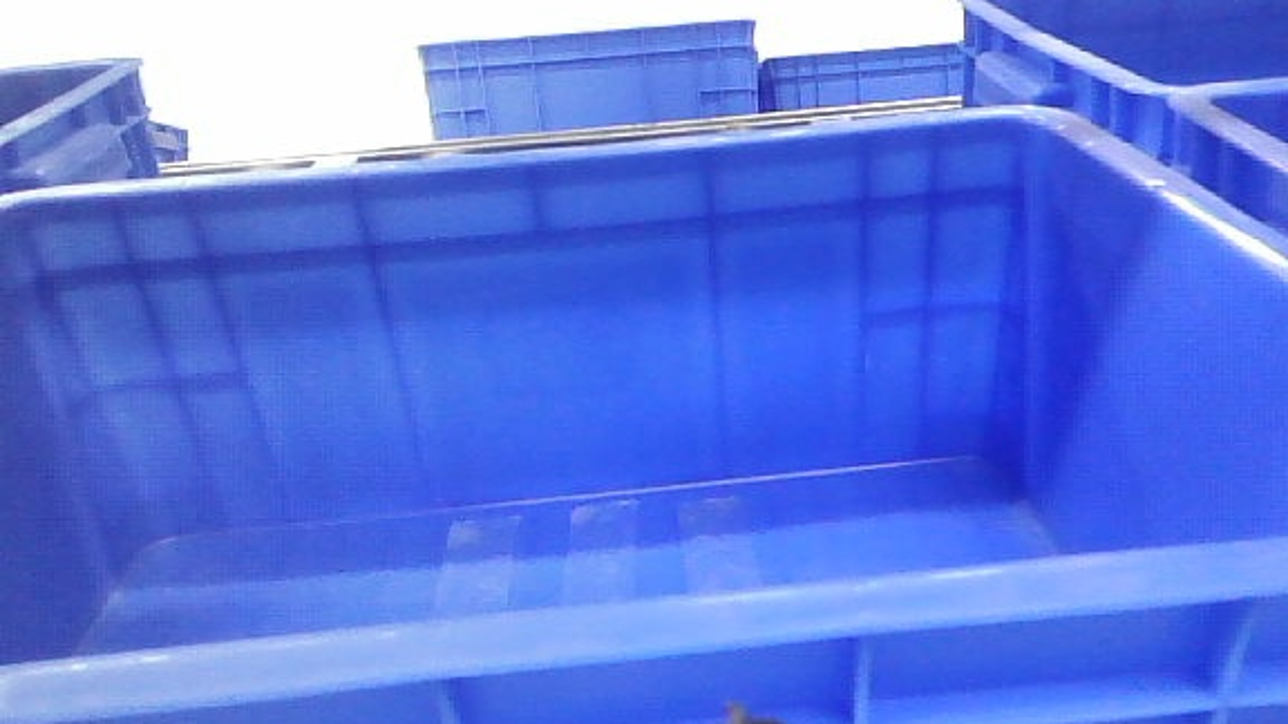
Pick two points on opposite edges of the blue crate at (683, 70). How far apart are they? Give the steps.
True size ≈ 41.4 cm
Edges: (428, 92), (754, 66)
Size in pixels = √((754 - 428)² + (92 - 66)²) = 327 px
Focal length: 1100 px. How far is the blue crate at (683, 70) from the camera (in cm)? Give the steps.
Depth = focal length · true size / size in pixels = 1100 · 41.4 / 327 = 139.3 cm
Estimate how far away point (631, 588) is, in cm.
46.1
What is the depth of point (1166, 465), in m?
0.36
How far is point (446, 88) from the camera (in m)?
1.39
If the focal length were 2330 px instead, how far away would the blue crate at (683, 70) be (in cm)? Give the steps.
Depth = focal length · true size / size in pixels = 2330 · 41.4 / 327 = 295.0 cm
